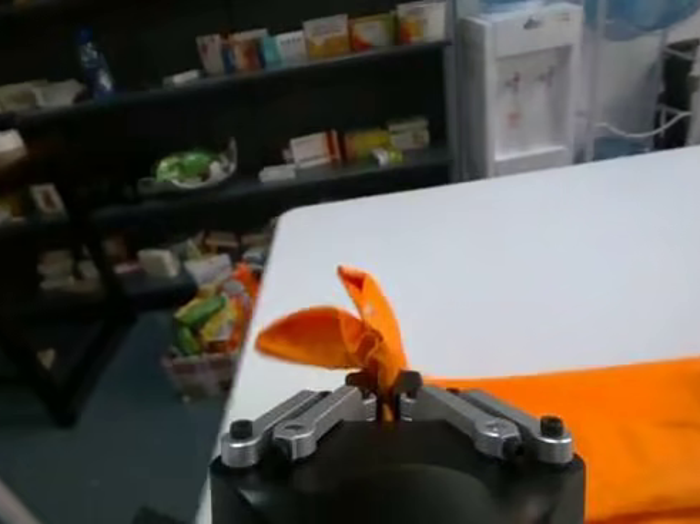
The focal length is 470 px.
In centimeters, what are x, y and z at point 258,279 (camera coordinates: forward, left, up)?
(170.5, 33.0, -6.5)

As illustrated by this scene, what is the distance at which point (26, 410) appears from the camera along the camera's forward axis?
158.1cm

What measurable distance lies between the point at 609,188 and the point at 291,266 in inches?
15.72

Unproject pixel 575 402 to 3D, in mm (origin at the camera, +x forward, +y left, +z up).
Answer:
(310, -152, -95)

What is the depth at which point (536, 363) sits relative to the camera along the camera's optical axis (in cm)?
35.7

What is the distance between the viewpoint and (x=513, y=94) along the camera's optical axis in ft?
4.813

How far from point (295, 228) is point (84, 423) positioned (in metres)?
1.286

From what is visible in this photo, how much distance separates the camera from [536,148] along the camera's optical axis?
157.1 cm

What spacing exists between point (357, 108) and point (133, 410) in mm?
1313

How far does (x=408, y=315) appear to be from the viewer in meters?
0.433

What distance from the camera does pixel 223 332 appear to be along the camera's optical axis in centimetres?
145.4

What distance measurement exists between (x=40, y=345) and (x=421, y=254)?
1886 mm

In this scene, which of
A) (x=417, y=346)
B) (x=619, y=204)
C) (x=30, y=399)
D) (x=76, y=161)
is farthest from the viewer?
(x=76, y=161)

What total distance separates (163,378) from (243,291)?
41.9 cm

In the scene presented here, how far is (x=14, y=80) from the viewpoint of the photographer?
1722 millimetres

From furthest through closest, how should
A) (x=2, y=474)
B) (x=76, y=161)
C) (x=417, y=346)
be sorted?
(x=76, y=161)
(x=2, y=474)
(x=417, y=346)

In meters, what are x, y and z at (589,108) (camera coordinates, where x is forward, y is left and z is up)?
(1.559, -0.808, 0.516)

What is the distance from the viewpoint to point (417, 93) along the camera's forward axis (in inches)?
69.37

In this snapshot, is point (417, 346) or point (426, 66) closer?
point (417, 346)

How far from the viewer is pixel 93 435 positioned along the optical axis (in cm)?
143.9

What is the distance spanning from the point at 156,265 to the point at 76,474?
839 mm

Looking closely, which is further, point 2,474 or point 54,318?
point 54,318
